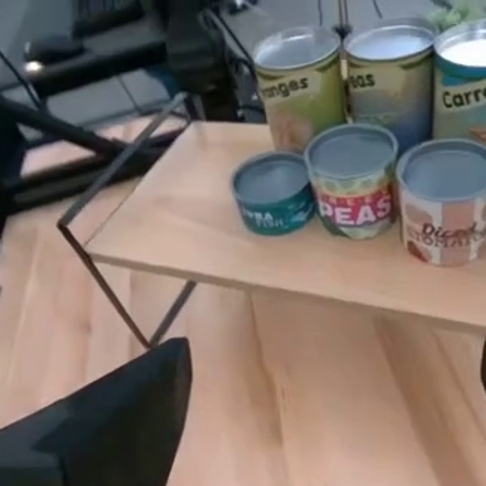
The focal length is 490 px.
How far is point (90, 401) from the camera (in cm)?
7.3
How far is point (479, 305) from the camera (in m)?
0.298
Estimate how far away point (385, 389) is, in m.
0.428
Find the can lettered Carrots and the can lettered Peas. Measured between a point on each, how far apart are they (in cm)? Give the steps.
Can lettered Carrots: at (480, 97), depth: about 31.1 cm
Can lettered Peas: at (350, 177), depth: about 31.1 cm
Difference across the image: about 9.9 cm
Depth difference = 31.1 - 31.1 = 0.0 cm
Total distance = sqrt(difference across the image^2 + depth difference^2) = sqrt(9.9^2 + 0.0^2) = 9.9 cm
